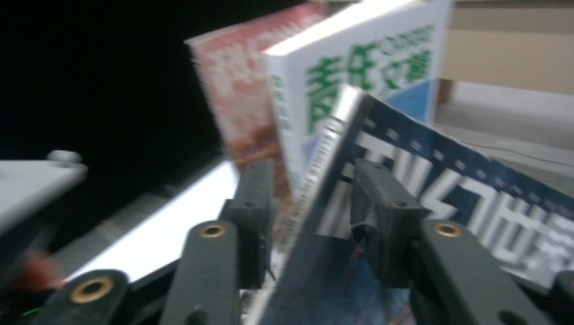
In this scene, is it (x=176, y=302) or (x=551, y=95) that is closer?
(x=176, y=302)

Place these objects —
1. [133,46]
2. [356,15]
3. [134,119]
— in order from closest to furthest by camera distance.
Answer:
[356,15] → [133,46] → [134,119]

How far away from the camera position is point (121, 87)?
3.489ft

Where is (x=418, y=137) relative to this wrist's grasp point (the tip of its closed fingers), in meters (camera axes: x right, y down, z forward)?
(0.048, -0.017, 0.015)

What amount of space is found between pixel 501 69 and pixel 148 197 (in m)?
1.645

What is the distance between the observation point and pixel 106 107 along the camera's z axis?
3.435 feet

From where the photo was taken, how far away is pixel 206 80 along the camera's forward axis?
10.28 inches

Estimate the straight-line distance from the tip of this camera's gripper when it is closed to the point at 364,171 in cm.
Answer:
2.6

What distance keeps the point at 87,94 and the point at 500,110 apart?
6.782 feet

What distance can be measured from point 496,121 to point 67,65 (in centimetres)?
200.5

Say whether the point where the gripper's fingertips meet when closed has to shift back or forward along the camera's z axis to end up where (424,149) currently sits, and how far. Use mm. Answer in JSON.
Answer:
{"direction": "forward", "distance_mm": 19}

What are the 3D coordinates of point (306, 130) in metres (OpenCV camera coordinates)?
(0.016, -0.025, 0.231)

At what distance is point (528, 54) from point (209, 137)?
55.82 inches

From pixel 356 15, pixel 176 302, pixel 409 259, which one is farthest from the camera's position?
pixel 356 15

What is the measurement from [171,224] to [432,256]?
444 mm

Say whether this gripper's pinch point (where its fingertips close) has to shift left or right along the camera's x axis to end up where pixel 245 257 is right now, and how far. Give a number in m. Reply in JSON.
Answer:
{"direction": "left", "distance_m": 0.019}

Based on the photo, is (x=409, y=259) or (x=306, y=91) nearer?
(x=409, y=259)

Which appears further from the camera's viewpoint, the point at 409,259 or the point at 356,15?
the point at 356,15

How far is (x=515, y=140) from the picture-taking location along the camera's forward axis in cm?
149.8

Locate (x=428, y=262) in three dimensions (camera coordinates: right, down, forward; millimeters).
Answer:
(31, 22, 65)

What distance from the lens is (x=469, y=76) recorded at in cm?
134.8

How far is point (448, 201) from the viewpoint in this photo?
5.77 inches

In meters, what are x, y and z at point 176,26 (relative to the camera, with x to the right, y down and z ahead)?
(-0.432, -0.537, 1.154)

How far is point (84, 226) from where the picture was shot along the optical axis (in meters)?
1.130

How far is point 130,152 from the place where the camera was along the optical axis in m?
1.174

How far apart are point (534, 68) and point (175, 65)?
1.455m

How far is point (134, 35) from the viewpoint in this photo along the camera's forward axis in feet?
3.432
